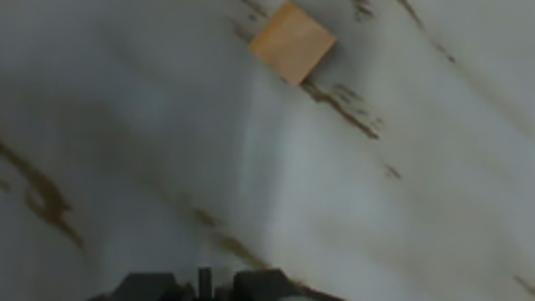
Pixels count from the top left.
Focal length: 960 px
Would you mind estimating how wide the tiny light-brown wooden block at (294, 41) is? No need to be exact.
Probably around 28mm.
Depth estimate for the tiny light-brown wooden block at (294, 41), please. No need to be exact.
Roughly 442mm from the viewpoint.
